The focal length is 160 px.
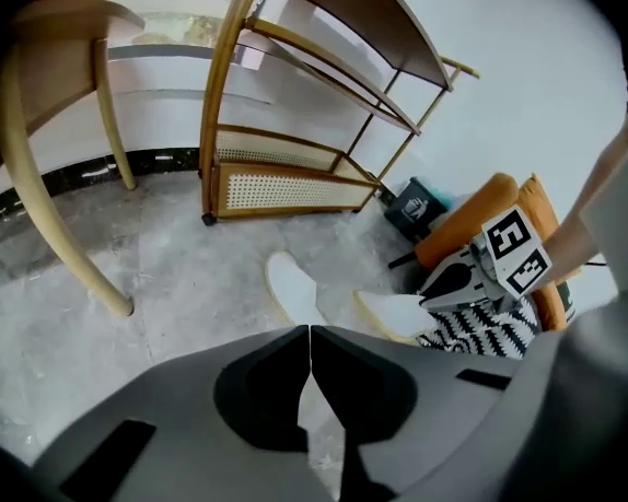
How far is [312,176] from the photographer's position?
1.458 ft

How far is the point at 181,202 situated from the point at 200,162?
0.18 meters

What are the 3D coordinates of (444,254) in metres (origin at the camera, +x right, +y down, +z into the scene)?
(0.418, 0.014, 0.450)

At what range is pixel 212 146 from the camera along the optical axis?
262 mm

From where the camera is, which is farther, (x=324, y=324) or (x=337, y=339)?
(x=324, y=324)

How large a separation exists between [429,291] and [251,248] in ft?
1.36

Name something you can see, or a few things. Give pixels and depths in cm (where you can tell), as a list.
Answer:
- wooden shelf rack (290, 184): 42.9 cm
- dark box (415, 207): 83.3 cm
- pale wooden chair leg (51, 217)

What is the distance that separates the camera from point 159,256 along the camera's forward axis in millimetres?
303

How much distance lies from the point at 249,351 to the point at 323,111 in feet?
2.65

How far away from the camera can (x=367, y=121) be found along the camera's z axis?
2.081 feet

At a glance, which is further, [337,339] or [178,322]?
[178,322]

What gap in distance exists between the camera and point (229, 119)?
42.4cm

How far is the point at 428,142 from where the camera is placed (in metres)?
0.80

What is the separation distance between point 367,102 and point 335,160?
32.0 cm

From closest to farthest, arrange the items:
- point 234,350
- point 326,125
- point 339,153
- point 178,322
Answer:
point 234,350
point 178,322
point 326,125
point 339,153

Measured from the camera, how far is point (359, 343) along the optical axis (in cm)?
7.7

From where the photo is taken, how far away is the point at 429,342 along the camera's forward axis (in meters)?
0.49

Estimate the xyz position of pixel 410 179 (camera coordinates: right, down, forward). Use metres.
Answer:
(0.551, -0.399, 0.812)
